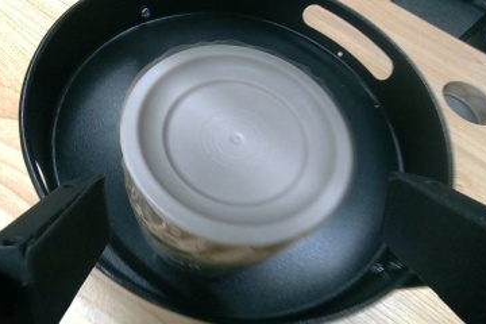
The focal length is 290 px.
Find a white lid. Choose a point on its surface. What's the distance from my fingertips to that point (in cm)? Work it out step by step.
Where the fingertips would meet: pixel (240, 178), depth ≈ 11.2 cm
White lid: pixel (235, 138), depth ≈ 10.7 cm
Ahead = object depth − fingertip depth = 10.7 − 11.2 = -0.5 cm
Right of the fingertips ≈ -0.2 cm
Down from the fingertips ≈ -1.5 cm
Total distance = √(ahead² + right² + down²) = √((-0.5)² + (-0.2)² + (-1.5)²) = 1.6 cm
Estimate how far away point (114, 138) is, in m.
0.19
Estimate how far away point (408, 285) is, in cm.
14.2
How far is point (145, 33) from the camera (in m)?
0.23
